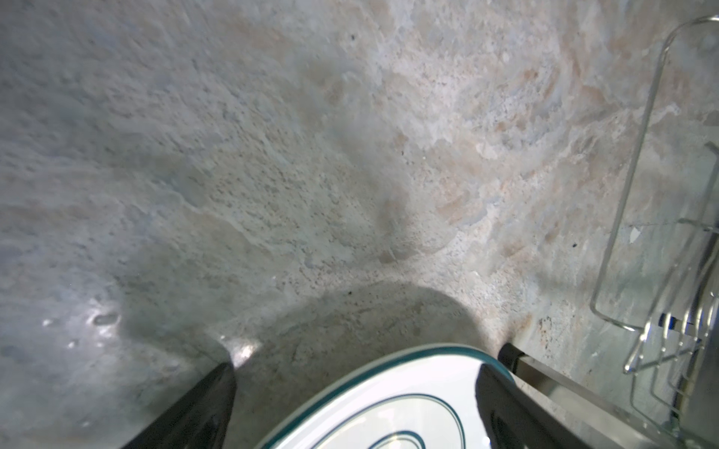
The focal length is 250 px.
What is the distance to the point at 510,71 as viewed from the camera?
13.2 cm

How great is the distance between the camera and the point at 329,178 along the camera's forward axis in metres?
0.10

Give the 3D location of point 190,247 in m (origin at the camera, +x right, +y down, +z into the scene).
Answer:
(-0.055, 0.005, 0.084)

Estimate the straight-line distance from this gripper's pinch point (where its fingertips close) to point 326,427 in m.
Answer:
0.03

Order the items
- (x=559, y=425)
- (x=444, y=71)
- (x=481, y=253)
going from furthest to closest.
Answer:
1. (x=481, y=253)
2. (x=444, y=71)
3. (x=559, y=425)

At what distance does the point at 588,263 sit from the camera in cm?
20.5

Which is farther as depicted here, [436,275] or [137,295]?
[436,275]

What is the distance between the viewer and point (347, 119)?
0.324ft

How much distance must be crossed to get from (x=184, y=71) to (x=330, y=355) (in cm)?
11.2

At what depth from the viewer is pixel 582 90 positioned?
0.16m

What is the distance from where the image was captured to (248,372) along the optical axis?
9.9cm

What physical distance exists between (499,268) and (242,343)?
0.15 m

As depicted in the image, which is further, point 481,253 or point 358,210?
point 481,253

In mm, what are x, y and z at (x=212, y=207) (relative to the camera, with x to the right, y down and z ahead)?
(-48, -7, 84)

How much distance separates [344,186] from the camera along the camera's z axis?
103 millimetres

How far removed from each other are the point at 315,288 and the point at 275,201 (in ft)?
0.12

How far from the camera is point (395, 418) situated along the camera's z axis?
12.6 cm

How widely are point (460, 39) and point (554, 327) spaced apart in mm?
207

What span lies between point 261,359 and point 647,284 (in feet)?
1.28

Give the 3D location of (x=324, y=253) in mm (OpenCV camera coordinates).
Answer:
(-13, 9, 104)

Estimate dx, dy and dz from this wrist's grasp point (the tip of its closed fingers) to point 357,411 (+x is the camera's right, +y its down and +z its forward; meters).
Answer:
(0.002, 0.023, 0.016)

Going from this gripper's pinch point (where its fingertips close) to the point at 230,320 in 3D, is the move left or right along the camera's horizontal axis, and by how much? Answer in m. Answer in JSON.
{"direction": "left", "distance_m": 0.045}

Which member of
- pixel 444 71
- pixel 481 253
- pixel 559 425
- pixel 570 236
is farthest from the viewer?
pixel 570 236

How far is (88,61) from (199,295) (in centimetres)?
6.8

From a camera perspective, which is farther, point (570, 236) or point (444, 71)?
point (570, 236)

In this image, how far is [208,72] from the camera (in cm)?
7.8

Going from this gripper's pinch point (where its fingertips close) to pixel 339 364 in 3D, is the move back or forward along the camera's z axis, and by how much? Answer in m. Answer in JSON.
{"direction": "forward", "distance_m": 0.023}
